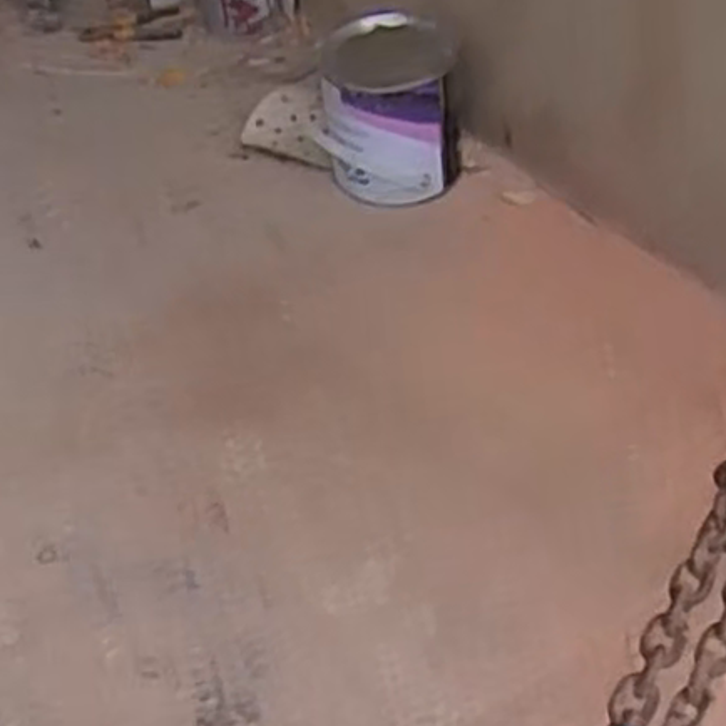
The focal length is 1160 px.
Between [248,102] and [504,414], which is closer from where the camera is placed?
[504,414]

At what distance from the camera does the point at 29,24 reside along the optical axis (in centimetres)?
160.8

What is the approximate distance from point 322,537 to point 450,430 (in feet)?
0.548

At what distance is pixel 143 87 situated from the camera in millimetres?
1462

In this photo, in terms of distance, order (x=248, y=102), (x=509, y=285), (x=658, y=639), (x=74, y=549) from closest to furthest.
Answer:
1. (x=658, y=639)
2. (x=74, y=549)
3. (x=509, y=285)
4. (x=248, y=102)

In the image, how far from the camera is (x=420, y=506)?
0.980 meters

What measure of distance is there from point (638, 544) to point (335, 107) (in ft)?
1.848

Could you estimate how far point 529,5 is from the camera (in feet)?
3.803

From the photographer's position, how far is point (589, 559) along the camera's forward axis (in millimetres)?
946

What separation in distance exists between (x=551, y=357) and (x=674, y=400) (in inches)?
4.72

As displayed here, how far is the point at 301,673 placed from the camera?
0.869 metres

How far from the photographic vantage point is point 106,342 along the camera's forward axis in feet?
3.710

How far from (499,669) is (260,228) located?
58.2 centimetres

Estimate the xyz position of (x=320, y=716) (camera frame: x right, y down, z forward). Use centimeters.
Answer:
(-3.1, 25.8, 84.6)

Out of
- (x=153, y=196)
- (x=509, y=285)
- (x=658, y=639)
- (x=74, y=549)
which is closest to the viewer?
(x=658, y=639)

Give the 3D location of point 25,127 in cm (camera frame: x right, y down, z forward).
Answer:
(-41.8, -29.1, 141.5)

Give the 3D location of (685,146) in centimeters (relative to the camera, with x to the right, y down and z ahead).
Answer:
(29.6, -20.0, 107.0)

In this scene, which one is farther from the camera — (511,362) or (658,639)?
(511,362)

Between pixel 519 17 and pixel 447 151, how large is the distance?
0.537 ft

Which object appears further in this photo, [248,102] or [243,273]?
[248,102]

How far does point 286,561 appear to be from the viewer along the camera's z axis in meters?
0.938

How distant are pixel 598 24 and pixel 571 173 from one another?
0.195 metres

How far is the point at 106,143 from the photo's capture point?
1.371 metres
